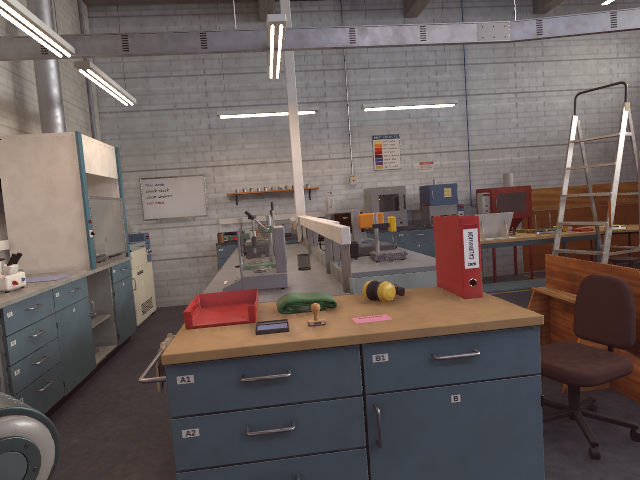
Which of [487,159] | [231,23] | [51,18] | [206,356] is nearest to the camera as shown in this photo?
[206,356]

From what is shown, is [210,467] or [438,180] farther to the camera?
[438,180]

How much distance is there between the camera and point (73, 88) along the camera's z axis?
5.542 m

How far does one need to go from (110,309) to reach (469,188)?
523.0 cm

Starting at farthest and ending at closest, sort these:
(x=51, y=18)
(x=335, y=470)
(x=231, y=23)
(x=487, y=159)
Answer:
1. (x=487, y=159)
2. (x=231, y=23)
3. (x=51, y=18)
4. (x=335, y=470)

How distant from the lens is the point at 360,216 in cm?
345.1

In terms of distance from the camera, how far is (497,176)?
7054 mm

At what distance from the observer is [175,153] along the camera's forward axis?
21.289 feet

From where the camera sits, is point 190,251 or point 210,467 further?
point 190,251

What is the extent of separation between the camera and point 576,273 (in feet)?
10.445

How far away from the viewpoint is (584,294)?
2579 mm

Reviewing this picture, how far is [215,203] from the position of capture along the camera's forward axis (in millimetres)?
6599

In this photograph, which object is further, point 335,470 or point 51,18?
point 51,18

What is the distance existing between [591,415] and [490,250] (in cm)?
493.5

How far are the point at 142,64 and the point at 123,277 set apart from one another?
10.880 ft

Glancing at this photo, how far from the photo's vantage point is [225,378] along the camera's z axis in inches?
54.96

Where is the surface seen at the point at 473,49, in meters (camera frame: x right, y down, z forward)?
(2.294, -2.847, 6.875)

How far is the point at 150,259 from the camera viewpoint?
6093mm

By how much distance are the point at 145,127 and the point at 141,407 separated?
4403mm

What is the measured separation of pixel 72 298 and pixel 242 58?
4.358 meters

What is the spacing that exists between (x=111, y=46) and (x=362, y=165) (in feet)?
13.640

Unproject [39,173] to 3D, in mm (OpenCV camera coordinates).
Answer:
(-2317, -549, 3799)

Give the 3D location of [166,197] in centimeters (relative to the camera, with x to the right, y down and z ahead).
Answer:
(-217.0, -60.1, 650.3)
